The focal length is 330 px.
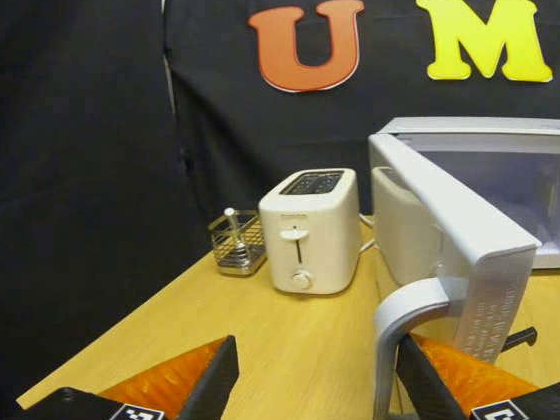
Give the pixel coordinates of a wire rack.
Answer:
[238,241]

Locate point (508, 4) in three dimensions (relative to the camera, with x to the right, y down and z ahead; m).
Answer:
(0.546, -0.599, 0.482)

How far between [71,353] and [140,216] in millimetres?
505

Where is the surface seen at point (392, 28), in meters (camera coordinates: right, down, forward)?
(0.255, -0.503, 0.623)

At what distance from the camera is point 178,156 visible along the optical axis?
2.825 feet

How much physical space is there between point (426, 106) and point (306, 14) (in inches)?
16.00

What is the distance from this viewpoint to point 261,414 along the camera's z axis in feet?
0.842

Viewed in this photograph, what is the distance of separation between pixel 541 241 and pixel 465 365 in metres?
0.439

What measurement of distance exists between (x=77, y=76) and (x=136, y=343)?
69.7cm

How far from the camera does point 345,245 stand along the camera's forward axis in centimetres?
42.1

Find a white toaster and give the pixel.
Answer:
(311, 231)

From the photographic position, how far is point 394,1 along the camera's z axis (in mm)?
594

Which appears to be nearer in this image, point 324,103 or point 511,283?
point 511,283

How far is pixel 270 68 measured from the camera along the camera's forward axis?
0.744m

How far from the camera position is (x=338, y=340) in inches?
13.69

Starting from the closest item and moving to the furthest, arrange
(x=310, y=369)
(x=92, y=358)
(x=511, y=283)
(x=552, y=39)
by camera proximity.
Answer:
1. (x=511, y=283)
2. (x=310, y=369)
3. (x=92, y=358)
4. (x=552, y=39)

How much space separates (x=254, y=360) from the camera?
336 mm

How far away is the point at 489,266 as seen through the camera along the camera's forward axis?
95 mm

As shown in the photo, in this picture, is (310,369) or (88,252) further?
(88,252)
